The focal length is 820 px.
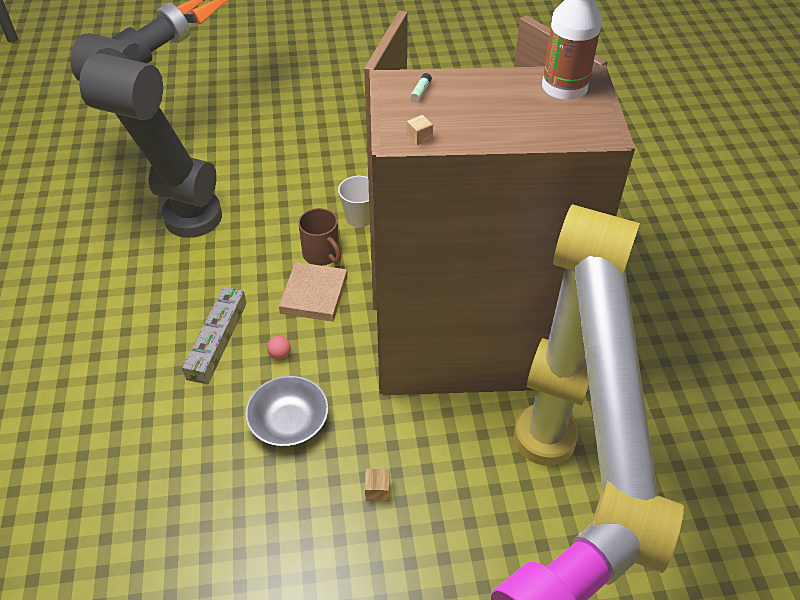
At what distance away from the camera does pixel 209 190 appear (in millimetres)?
1645

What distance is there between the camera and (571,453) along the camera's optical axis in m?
1.34

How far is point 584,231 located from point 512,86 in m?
0.26

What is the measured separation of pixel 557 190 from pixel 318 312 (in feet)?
1.96

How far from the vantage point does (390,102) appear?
1095mm

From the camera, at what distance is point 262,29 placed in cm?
218.2

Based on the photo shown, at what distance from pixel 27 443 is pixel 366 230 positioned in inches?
29.47

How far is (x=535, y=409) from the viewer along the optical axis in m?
1.29

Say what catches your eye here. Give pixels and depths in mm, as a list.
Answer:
- ball [278, 347]: 1450 mm
- mug [319, 244]: 1584 mm

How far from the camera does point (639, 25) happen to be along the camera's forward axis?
7.210 ft

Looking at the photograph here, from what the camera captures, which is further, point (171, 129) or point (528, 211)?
point (171, 129)

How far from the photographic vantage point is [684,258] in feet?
5.39

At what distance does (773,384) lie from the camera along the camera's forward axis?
4.750 feet

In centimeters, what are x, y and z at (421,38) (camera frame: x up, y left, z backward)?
(68.9, -5.7, -215.5)

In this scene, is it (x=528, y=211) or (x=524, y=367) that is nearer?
(x=528, y=211)

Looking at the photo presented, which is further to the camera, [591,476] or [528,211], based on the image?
[591,476]

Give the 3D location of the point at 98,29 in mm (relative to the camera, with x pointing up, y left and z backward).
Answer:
(721, 804, -2181)

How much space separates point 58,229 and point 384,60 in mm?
877
